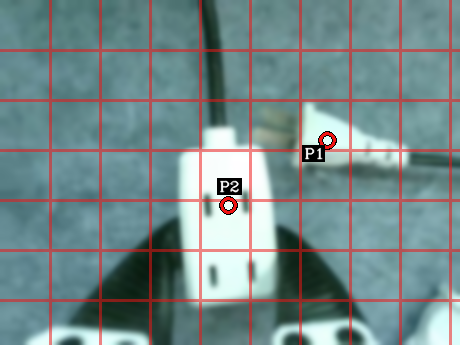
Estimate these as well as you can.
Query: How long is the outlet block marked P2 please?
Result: 6.1 cm
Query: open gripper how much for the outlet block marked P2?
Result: 3.3 cm
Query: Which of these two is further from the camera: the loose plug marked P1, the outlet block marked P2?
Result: The loose plug
